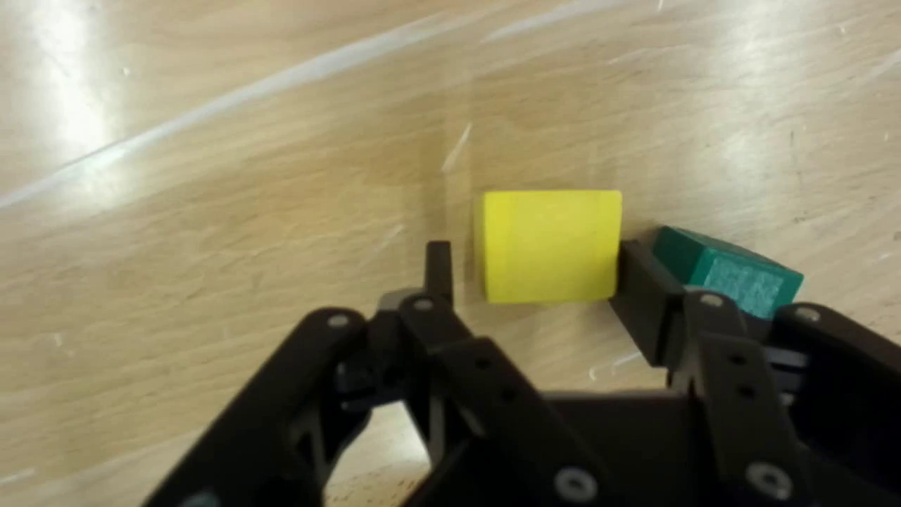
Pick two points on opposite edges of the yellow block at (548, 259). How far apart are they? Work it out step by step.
True size ≈ 3.3 cm
Edge pixels: (548, 191), (548, 301)
Size in the image = 301 - 191 = 110 px
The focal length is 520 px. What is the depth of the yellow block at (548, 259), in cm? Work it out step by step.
Depth = focal length · true size / size in the image = 520 · 3.3 / 110 = 15.6 cm
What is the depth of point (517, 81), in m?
0.164
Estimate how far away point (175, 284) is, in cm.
17.6
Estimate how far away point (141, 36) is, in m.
0.153
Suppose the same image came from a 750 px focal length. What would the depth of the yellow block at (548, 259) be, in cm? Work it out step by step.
Depth = focal length · true size / size in the image = 750 · 3.3 / 110 = 22.5 cm
